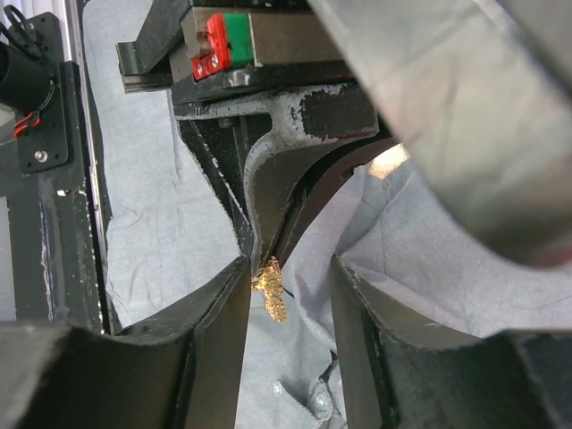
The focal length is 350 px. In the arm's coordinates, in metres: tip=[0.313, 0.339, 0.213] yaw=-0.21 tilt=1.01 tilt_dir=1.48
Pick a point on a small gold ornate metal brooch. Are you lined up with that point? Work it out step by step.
Small gold ornate metal brooch: at (269, 281)
Going straight down, the gripper lands at: (318, 262)
Error right in the picture ≈ -0.010 m
Error up in the picture ≈ -0.008 m
Picture right, in the arm's axes = (cos(yaw), sin(yaw)) = (cos(-0.21), sin(-0.21)) = (0.978, -0.208)
Picture up, in the arm's axes = (-sin(yaw), cos(yaw)) = (0.208, 0.978)
Move = error right × picture right + error up × picture up = -0.010 × (0.978, -0.208) + (-0.008) × (0.208, 0.978) = (-0.011, -0.006) m
Target = tip + move = (0.313, 0.339) + (-0.011, -0.006) = (0.302, 0.333) m
Distance to move = √((-0.011)² + (-0.006)²) = 0.013 m
Lined up (within 0.02 m)? 0.013 < 0.02, so yes
